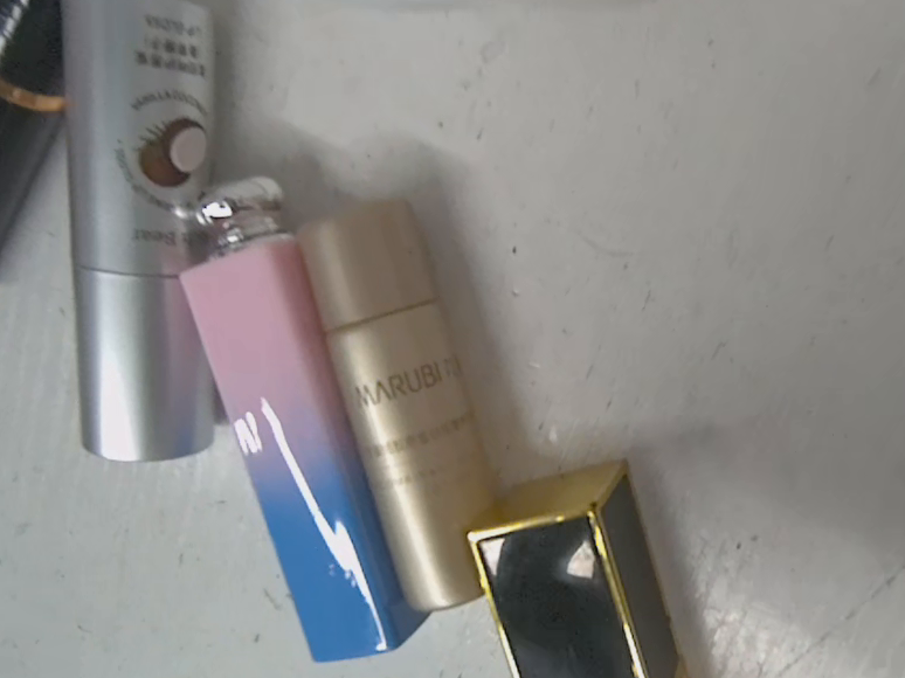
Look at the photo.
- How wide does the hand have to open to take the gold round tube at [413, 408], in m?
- Approx. 0.021 metres
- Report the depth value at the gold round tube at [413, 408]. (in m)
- Approx. 0.133 metres
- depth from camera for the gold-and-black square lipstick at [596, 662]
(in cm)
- Approx. 12.8 centimetres
